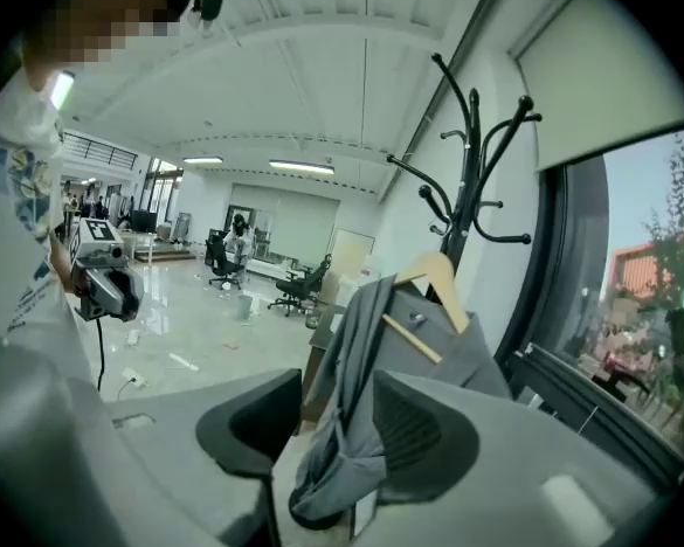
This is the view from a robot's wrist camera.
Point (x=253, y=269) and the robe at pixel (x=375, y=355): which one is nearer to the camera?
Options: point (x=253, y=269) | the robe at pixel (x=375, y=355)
the robe at pixel (x=375, y=355)
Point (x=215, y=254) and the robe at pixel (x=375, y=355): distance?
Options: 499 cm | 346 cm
346 cm
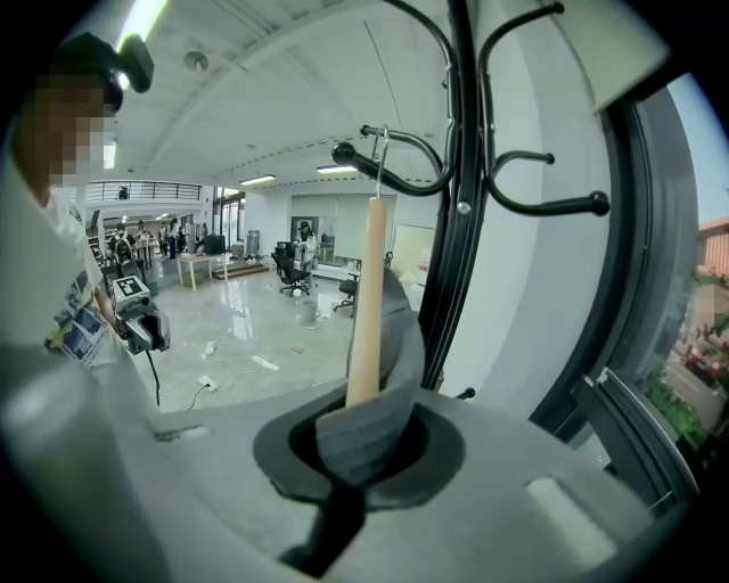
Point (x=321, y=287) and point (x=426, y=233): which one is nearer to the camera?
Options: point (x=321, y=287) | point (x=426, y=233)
point (x=426, y=233)
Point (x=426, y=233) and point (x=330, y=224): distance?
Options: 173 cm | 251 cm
251 cm
